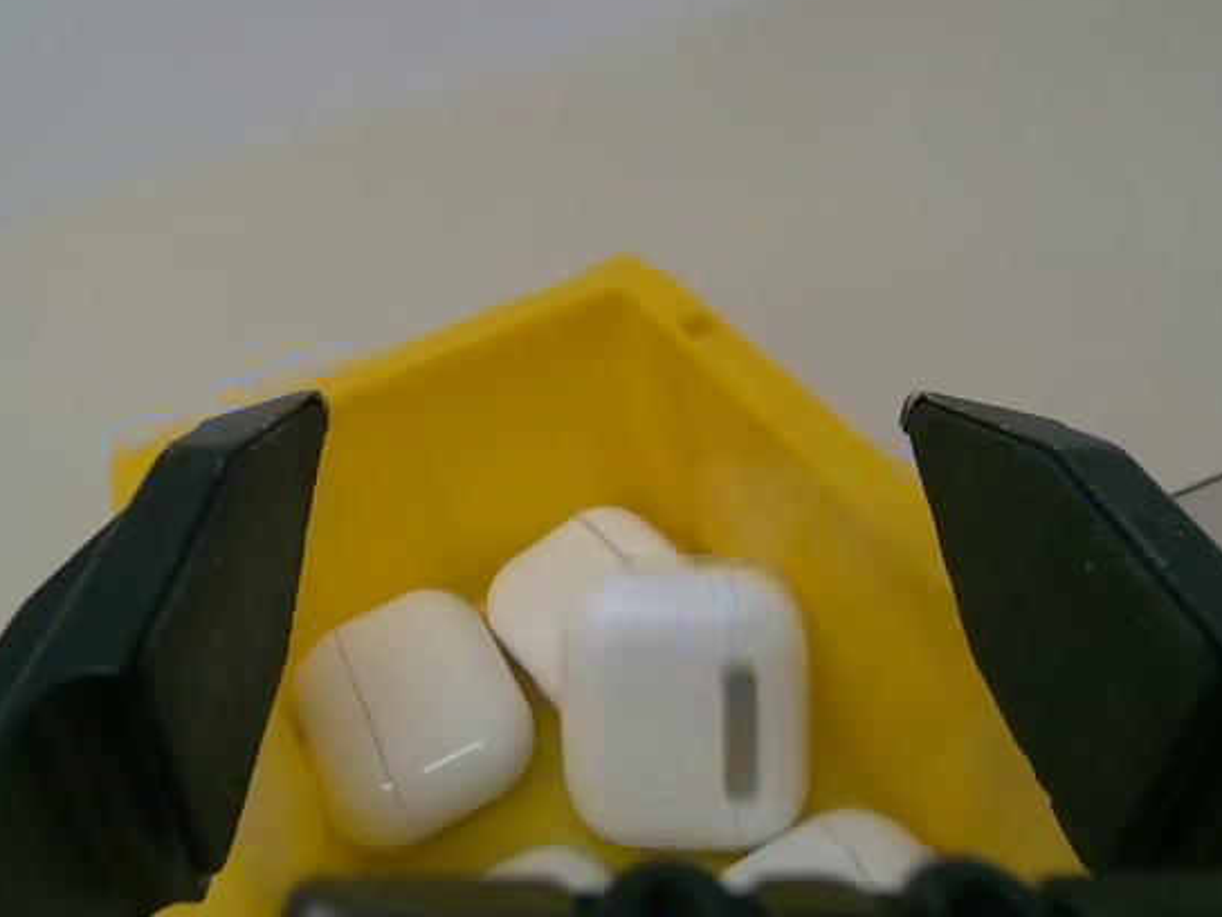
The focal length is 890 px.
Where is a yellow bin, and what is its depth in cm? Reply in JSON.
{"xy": [605, 389], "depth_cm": 20.8}
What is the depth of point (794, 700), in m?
0.163
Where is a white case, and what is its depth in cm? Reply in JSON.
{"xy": [684, 664], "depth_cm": 16.4}
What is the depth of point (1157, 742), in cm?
6.3
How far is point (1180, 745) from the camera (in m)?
0.061
